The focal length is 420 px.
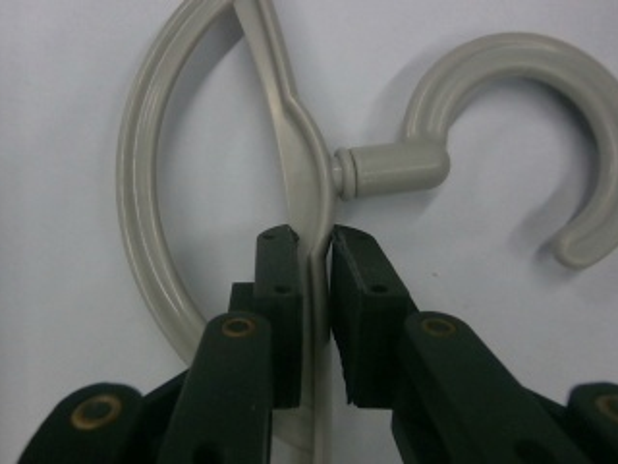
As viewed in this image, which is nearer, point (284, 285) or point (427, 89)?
point (284, 285)

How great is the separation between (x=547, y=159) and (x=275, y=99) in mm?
77

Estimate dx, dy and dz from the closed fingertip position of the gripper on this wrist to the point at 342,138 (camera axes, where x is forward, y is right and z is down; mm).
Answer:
(1, 7, -32)

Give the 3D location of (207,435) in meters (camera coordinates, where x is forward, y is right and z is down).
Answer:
(0.045, -0.011, 0.022)

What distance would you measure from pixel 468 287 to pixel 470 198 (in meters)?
0.024

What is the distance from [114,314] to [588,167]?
0.132m

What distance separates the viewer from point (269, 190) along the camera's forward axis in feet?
0.364

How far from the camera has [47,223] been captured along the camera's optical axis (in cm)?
10.5

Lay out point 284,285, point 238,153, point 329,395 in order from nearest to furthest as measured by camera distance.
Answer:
1. point 284,285
2. point 329,395
3. point 238,153

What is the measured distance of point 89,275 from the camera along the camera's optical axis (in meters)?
0.105

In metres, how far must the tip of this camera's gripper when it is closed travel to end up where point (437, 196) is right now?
0.036

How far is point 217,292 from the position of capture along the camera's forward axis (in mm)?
107

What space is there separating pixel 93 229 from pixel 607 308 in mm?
137

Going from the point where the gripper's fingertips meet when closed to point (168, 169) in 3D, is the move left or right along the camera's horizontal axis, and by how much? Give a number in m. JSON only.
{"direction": "left", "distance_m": 0.039}

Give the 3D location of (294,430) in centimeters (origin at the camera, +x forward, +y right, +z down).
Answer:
(8.8, -0.3, 4.2)

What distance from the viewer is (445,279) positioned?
0.368ft

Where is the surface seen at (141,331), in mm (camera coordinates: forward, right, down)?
(104, -43, 26)

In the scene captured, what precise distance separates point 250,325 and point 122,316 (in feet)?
0.185

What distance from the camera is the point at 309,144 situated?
0.301ft

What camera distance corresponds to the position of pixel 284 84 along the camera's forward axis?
9.4 cm

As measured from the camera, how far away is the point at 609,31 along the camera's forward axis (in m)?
0.124

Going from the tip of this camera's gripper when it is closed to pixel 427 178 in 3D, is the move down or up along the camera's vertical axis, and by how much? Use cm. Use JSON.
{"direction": "up", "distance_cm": 2.0}

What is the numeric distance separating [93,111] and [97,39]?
0.82 inches

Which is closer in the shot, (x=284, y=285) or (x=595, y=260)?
(x=284, y=285)

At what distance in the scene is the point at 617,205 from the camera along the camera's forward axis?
0.114 meters

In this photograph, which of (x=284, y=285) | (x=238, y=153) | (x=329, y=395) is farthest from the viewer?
(x=238, y=153)
